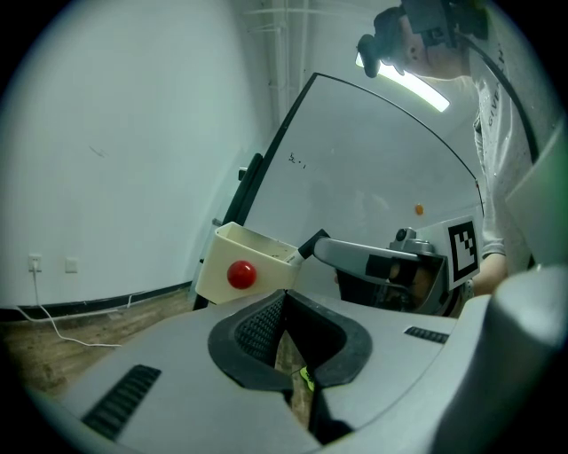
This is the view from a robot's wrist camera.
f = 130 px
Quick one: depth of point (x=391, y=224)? 28.2 cm
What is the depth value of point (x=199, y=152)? 120.6 cm
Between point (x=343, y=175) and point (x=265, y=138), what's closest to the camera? point (x=343, y=175)
